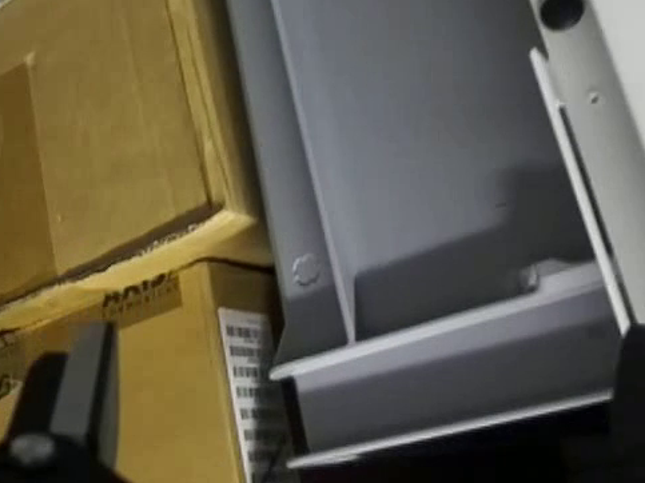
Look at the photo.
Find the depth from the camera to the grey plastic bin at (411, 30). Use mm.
About 418 millimetres.

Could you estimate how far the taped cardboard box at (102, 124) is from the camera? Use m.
About 0.495 metres.

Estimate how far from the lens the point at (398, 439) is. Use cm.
About 38.4 centimetres.

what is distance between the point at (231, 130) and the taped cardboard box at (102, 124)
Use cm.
About 7.9 centimetres.

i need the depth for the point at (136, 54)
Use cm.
About 49.0 centimetres.

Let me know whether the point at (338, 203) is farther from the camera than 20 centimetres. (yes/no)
Yes.

